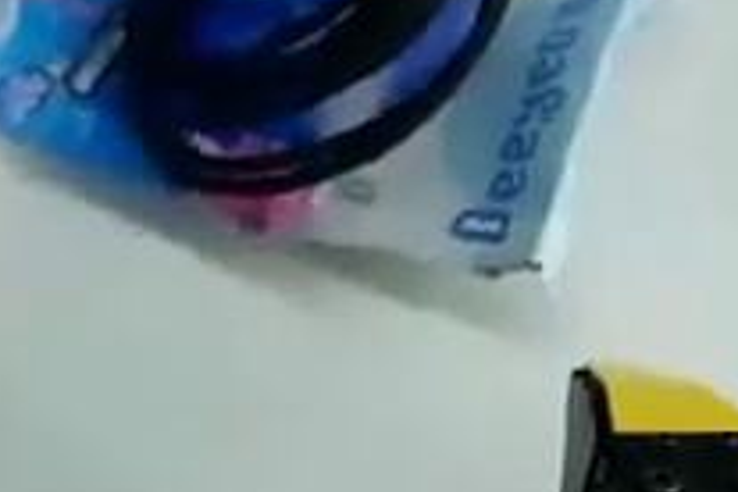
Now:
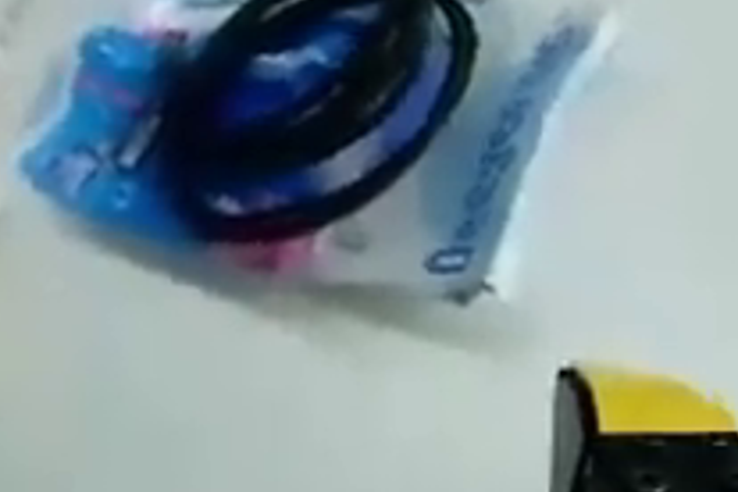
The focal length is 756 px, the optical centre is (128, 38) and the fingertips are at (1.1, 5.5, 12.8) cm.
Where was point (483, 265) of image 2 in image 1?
[527, 239]
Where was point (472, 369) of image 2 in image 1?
[496, 350]
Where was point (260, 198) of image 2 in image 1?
[248, 141]
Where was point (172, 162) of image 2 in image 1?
[139, 87]
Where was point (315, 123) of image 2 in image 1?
[318, 51]
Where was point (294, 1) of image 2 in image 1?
out of view
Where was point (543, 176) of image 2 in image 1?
[595, 128]
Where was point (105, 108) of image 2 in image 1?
[57, 19]
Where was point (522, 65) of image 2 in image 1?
out of view
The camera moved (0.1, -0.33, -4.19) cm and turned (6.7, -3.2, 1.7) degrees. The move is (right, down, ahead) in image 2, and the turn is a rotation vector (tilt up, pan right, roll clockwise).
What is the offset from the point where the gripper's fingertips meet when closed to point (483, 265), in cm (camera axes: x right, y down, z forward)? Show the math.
Match in image 1: (527, 239)
Lens distortion: noticeable, but triangulation still works here
With the camera's turn undone = (527, 239) rotated by (-6.7, 3.2, -1.7) degrees = (608, 332)
Shift in x = 608 − 483 = 125 px
Pixels from centre = 608 − 128 = 480 px
Depth = (focal length × move right − pixels from centre × move ahead) / shift = (756 × 0.1 − 480 × (-4.19)) / 125 = (75.6 − (-2011.2)) / 125 = 2086.8 / 125 = 16.7 cm
Right of the camera ≈ 8.8 cm
Down from the camera ≈ 5.7 cm
From the fingertips = (right, down, depth) − fingertips = (8.8, 5.7, 16.7) − (1.1, 5.5, 12.8) = (7.7, 0.2, 3.9) cm
Between the fingers? no
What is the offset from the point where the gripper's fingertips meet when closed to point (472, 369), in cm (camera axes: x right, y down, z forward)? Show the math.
Match in image 1: (496, 350)
Lens distortion: noticeable, but triangulation still works here
With the camera's turn undone = (496, 350) rotated by (-6.7, 3.2, -1.7) degrees = (585, 458)
Shift in x = 585 − 472 = 113 px
Pixels from centre = 585 − 128 = 457 px
Depth = (focal length × move right − pixels from centre × move ahead) / shift = (756 × 0.1 − 457 × (-4.19)) / 113 = (75.6 − (-1914.83)) / 113 = 1990.43 / 113 = 17.6 cm
Right of the camera ≈ 9.4 cm
Down from the camera ≈ 9.0 cm
From the fingertips = (right, down, depth) − fingertips = (9.4, 9.0, 17.6) − (1.1, 5.5, 12.8) = (8.3, 3.5, 4.8) cm
Between the fingers? no
